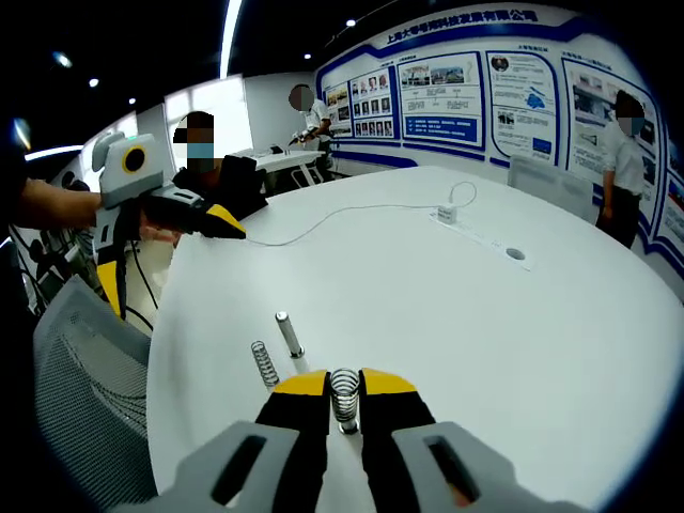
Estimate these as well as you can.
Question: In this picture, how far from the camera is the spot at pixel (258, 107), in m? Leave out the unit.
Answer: 3.389

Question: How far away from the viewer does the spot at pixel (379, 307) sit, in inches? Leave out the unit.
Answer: 10.4

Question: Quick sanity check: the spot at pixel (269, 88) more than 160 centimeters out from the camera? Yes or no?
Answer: yes

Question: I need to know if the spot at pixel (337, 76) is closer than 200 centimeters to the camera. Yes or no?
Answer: no

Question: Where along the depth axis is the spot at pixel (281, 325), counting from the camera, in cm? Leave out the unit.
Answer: 18.6

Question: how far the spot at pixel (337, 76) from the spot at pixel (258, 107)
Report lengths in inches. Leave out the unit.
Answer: 64.5

